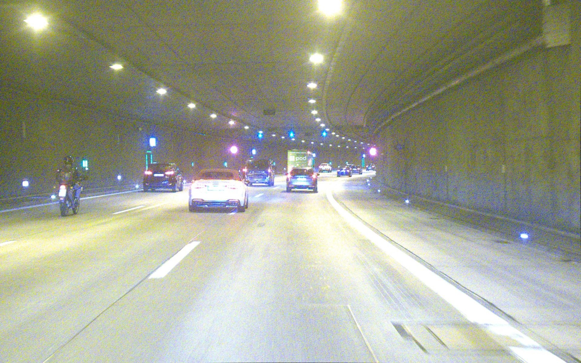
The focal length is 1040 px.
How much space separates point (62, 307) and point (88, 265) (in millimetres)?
4505

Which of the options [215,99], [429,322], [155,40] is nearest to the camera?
[429,322]

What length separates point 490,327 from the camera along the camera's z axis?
9.65 meters

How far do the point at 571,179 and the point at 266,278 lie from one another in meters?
9.28

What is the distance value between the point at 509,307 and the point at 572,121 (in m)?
10.5

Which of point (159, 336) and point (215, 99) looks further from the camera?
point (215, 99)

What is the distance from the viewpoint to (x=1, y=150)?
36889mm

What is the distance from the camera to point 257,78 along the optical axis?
140 feet

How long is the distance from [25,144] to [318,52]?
13.4m

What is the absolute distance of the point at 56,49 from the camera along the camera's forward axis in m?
30.8

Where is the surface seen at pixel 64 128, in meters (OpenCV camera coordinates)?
(-10.05, -2.20, 46.36)

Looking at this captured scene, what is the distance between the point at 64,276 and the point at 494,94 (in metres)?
17.7

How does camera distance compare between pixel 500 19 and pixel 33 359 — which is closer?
pixel 33 359

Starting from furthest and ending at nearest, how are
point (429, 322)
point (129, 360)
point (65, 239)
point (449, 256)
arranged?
1. point (65, 239)
2. point (449, 256)
3. point (429, 322)
4. point (129, 360)

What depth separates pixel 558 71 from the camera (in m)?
21.7

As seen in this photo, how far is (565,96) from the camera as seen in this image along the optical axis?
2135cm

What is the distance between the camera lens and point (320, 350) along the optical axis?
8.48 metres

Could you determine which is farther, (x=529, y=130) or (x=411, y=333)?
(x=529, y=130)

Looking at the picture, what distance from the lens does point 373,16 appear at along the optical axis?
25254 mm

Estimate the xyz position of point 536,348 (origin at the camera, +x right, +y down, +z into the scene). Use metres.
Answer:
(2.08, 1.43, 8.70)

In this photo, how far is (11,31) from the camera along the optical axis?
87.6 ft

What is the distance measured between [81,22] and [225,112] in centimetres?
4236

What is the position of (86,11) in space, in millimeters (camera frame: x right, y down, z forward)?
(-4538, -3717, 23239)
